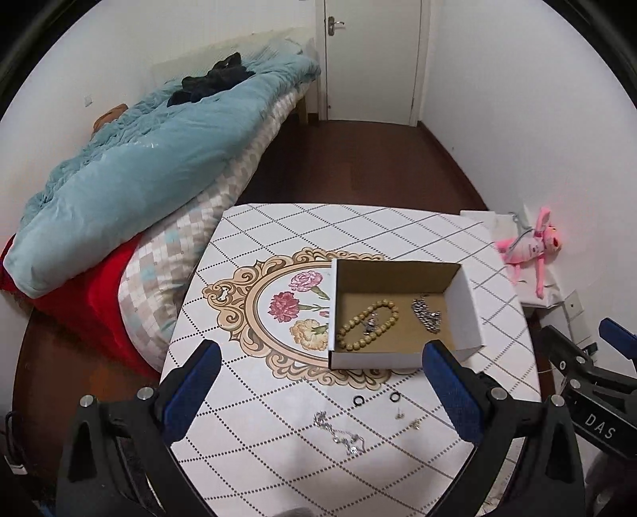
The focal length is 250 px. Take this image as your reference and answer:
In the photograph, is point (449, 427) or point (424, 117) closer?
point (449, 427)

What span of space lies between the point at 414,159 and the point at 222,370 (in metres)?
1.700

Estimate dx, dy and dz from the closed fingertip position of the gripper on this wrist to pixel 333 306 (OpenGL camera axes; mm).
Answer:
(14, -4, -128)

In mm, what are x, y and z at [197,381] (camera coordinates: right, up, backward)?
(-49, -45, -82)

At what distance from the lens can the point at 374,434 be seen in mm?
233

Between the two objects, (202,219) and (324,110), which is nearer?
(202,219)

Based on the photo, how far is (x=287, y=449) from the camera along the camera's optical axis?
0.734ft

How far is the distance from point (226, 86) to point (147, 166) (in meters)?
1.086

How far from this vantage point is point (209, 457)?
20.8 centimetres

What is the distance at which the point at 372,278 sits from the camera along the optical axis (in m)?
0.323

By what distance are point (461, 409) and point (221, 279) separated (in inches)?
14.52

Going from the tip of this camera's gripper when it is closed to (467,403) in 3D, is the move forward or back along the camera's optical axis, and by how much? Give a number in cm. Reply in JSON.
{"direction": "back", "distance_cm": 6.6}

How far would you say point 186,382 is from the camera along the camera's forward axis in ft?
0.243

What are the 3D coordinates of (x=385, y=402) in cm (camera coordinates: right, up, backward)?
(7.8, -15.9, -25.6)

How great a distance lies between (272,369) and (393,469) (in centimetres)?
19.7

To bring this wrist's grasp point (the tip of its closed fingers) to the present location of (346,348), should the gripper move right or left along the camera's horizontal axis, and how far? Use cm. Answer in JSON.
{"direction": "right", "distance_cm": 3.3}

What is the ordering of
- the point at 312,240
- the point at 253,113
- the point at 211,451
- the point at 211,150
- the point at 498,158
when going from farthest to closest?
the point at 498,158, the point at 253,113, the point at 211,150, the point at 312,240, the point at 211,451

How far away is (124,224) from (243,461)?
41.2cm

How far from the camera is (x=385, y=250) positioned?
15.73 inches

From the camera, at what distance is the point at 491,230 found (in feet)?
2.541

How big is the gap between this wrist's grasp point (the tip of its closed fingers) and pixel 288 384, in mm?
182

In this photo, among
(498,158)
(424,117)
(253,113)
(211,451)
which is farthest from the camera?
(424,117)

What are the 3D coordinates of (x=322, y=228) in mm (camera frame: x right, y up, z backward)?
(4, 74, -433)

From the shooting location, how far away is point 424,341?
0.299 m

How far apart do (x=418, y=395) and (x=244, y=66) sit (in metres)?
1.886

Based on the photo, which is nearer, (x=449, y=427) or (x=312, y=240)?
(x=449, y=427)

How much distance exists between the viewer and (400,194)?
1.229m
